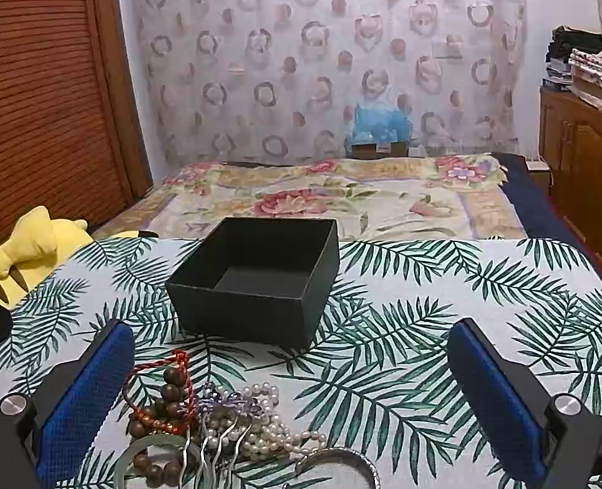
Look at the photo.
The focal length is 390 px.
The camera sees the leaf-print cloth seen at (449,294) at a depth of 34.8 centimetres.
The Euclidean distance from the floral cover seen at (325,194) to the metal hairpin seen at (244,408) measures 113.3 centimetres.
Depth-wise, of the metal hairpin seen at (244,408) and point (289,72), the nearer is the metal hairpin seen at (244,408).
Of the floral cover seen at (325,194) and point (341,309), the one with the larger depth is the floral cover seen at (325,194).
